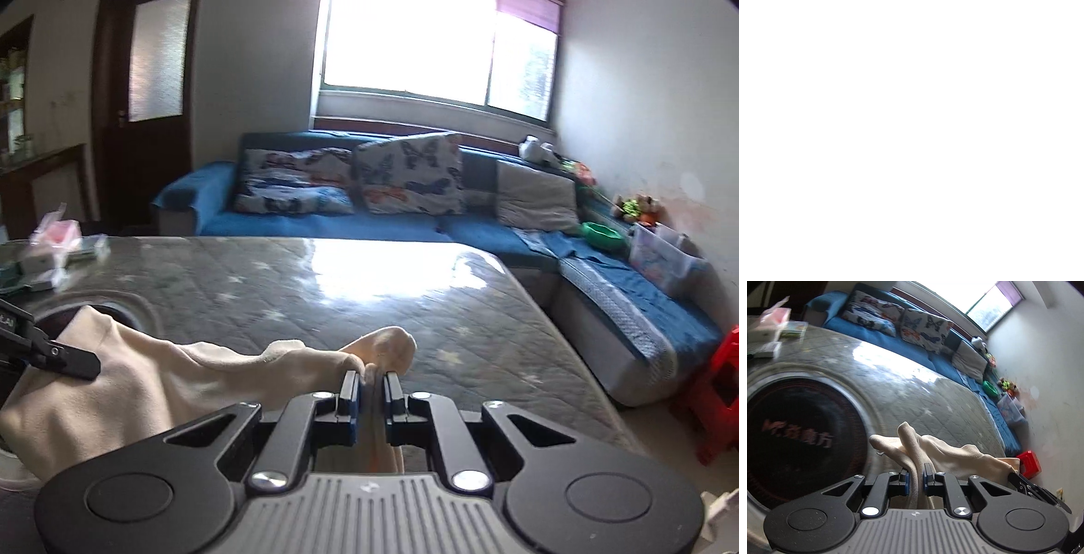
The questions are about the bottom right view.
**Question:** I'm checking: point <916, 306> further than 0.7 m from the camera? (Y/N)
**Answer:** Y

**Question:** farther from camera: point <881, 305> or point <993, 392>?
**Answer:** That would be point <993, 392>.

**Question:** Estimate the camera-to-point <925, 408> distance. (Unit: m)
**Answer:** Depth: 0.38 m.

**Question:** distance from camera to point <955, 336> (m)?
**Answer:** It's roughly 1.83 m from the lens.

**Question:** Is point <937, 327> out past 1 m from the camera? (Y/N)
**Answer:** Y

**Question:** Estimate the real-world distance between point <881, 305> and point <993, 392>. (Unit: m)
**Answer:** ~1.82 m

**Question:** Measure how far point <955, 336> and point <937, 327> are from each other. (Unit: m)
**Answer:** Just about 0.36 m.

